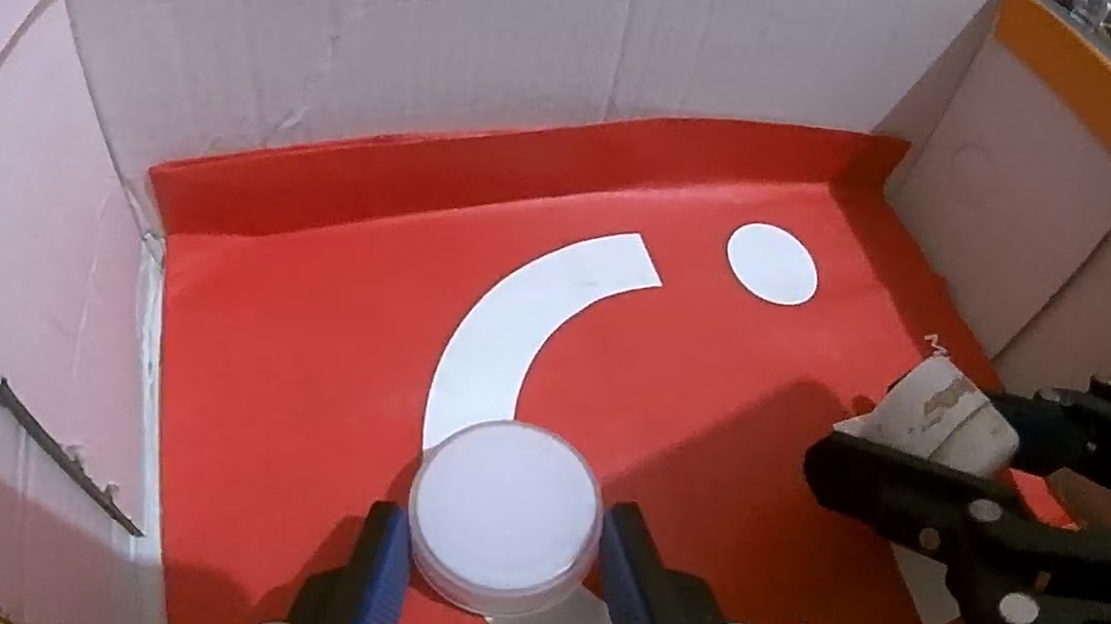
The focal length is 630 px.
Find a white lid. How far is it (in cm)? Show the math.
Pixel: (505, 504)
Edges: (501, 421), (508, 614)
Span in the image = sqrt((508 - 501)^2 + (614 - 421)^2) = 193 px
Real span: about 4.0 cm
Distance = focal length * real span / span in the image = 630 * 4.0 / 193 = 13.1 cm
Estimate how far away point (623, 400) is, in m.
0.154
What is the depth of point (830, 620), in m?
0.126
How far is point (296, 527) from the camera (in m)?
0.125
